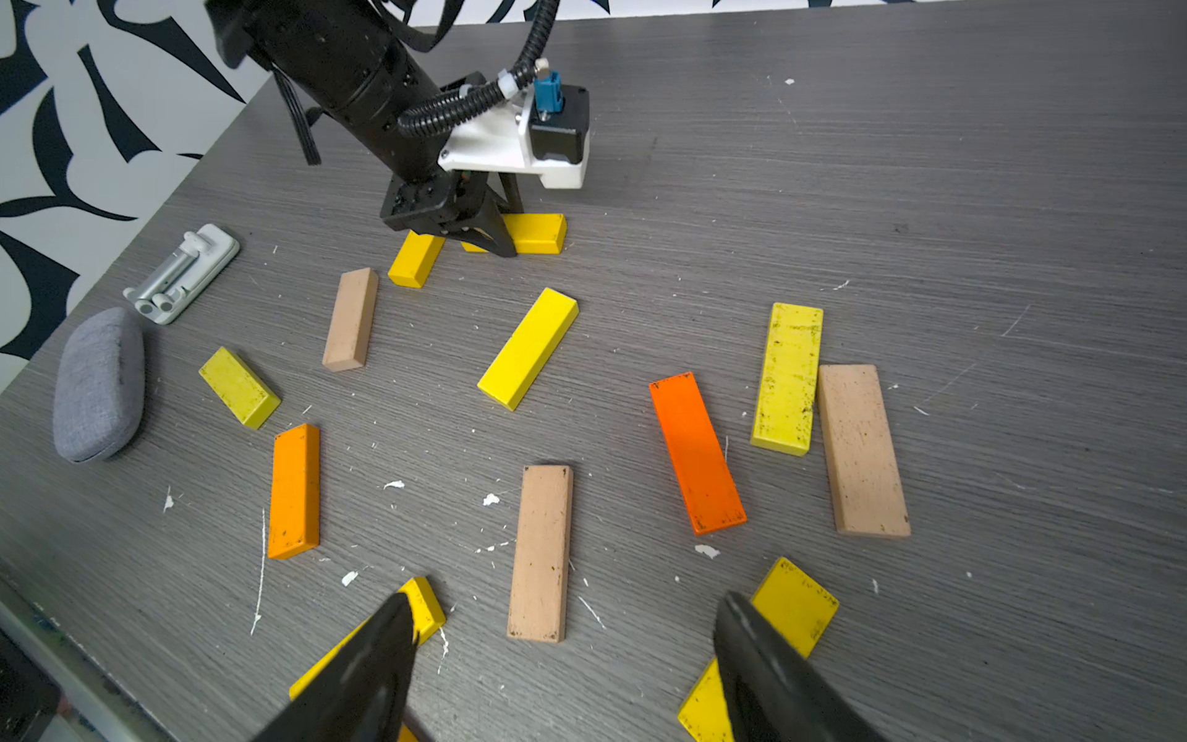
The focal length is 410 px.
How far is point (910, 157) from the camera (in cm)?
30.7
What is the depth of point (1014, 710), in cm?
17.9
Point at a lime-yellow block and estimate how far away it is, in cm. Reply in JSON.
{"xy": [521, 359], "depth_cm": 29.7}
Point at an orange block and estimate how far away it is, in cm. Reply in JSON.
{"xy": [694, 449], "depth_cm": 24.2}
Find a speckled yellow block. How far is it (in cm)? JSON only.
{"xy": [781, 431], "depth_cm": 23.5}
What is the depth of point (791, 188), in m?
0.321
